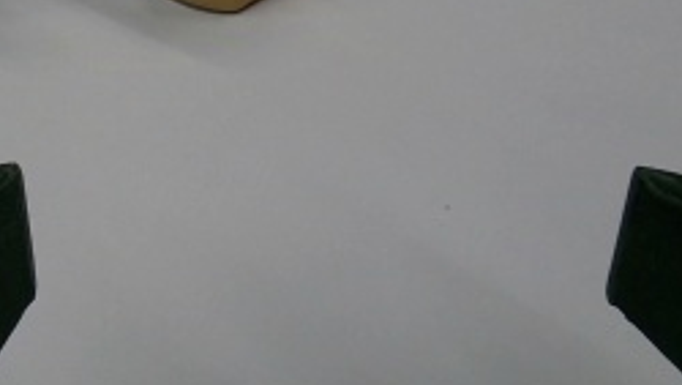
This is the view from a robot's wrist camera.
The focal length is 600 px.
range to pixel (675,146) (m):
0.23
distance from pixel (511,28) to pixel (39,236) (m):
0.23
Distance (pixel (34,88), pixel (500,143)) (m):
0.20
true distance pixel (416,6) to pixel (4,227) (m):
0.27
nearer of pixel (416,6) and pixel (34,88):
pixel (34,88)
pixel (39,236) camera range (m):
0.19
depth of pixel (500,143) (m):
0.23
